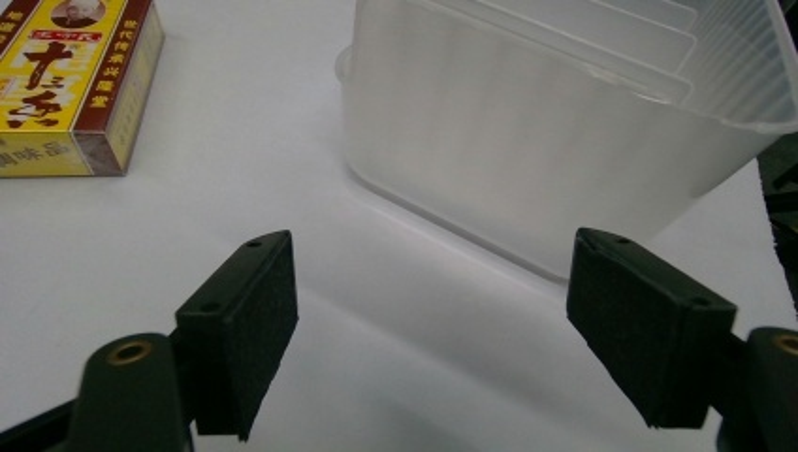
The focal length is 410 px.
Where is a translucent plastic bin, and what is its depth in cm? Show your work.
Location: (565, 132)
Edges: (343, 140), (774, 140)
Apparent size = 774 − 343 = 431 px
Real size ≈ 13.9 cm
Distance = focal length × real size ÷ apparent size = 410 × 13.9 ÷ 431 = 13.2 cm
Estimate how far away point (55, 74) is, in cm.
17.2
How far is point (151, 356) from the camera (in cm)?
6.1
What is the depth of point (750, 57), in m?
0.161
